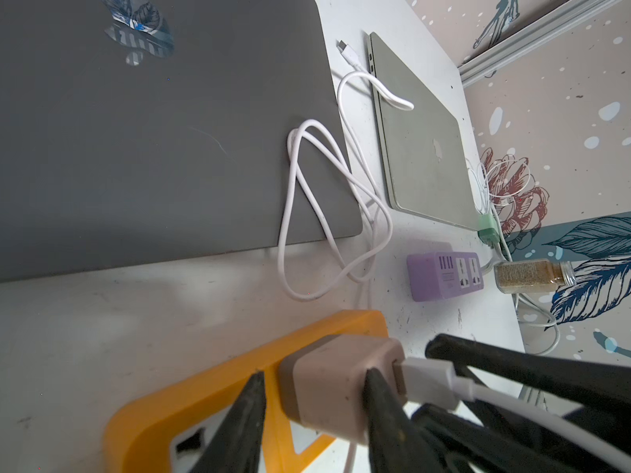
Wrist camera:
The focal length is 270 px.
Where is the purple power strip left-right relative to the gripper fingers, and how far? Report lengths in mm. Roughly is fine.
140 mm right

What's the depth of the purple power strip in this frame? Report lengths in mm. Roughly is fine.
281 mm

